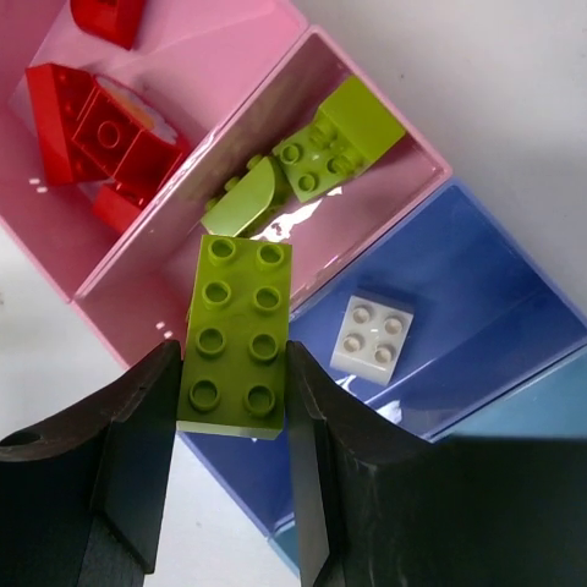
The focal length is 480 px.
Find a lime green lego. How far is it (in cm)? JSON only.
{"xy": [232, 382], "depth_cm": 14.0}
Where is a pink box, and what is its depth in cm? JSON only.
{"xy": [237, 72], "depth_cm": 25.2}
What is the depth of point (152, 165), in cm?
24.7
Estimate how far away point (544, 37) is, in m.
0.206
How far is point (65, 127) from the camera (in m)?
0.260
